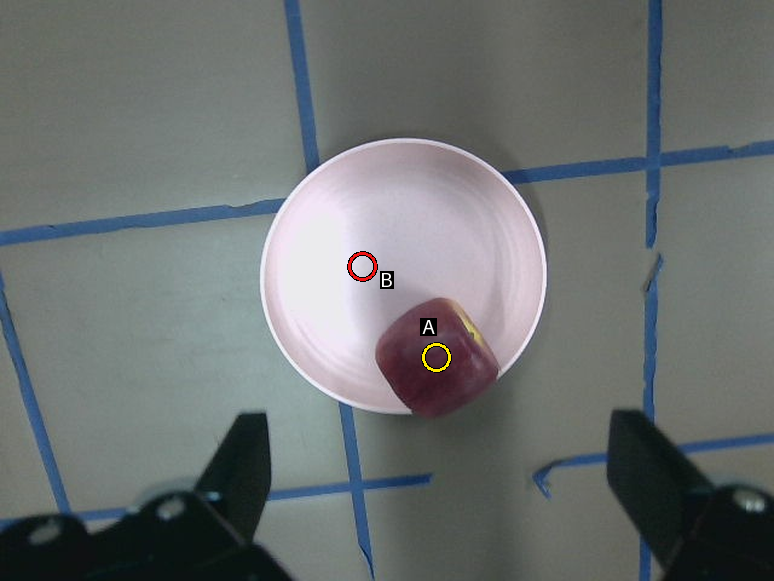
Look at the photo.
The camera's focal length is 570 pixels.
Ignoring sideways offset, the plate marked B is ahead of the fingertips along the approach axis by 0.255 m.
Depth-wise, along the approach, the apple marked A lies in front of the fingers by 0.188 m.
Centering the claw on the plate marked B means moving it 0.042 m left and 0.002 m up.
